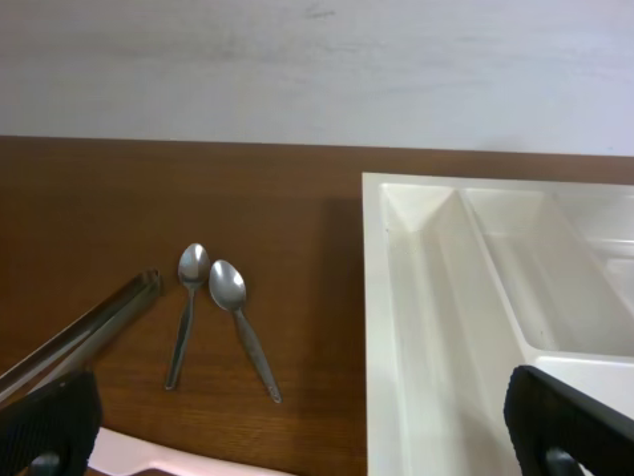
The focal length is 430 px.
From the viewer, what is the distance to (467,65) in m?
0.56

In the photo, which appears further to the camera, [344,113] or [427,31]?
[344,113]

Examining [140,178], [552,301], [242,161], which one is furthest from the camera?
[242,161]

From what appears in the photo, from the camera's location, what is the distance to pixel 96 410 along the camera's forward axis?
0.09 meters

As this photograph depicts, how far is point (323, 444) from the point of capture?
256 millimetres

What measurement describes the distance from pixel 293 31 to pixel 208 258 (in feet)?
1.09

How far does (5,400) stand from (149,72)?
462 mm

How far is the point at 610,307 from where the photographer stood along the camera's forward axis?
0.30 m

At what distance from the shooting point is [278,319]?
1.112 feet

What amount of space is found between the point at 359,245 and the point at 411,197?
7.2 cm

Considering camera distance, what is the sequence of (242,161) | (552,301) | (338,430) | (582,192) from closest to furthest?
(338,430)
(552,301)
(582,192)
(242,161)

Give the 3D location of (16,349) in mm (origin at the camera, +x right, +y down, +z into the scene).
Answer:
(-222, 82, 310)

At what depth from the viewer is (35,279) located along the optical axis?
1.230ft

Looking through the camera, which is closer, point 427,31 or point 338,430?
point 338,430

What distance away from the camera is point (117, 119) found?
2.050ft

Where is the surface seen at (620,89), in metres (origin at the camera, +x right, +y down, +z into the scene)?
(0.390, -0.191, 0.561)

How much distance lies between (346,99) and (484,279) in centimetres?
35.5

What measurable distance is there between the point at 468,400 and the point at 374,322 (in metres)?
0.09

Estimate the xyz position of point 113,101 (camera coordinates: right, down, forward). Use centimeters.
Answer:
(-29.4, -19.7, 61.3)

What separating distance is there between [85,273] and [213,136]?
0.31 metres

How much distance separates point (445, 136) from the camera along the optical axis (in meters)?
0.61

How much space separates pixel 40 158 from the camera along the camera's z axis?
1.906 feet

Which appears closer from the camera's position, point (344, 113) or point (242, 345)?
point (242, 345)
